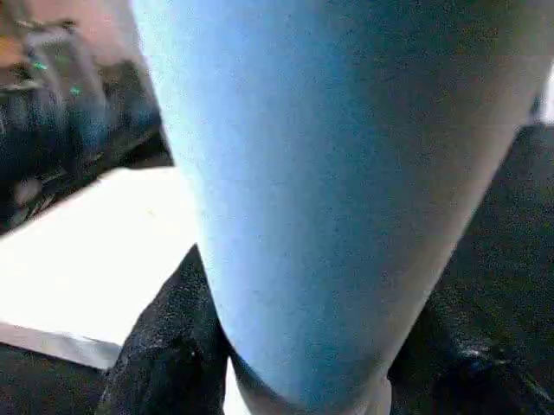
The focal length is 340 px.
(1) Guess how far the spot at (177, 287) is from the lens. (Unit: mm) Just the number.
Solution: 80
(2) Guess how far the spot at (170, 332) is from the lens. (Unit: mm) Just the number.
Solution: 68
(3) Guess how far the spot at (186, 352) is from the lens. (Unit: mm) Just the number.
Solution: 66
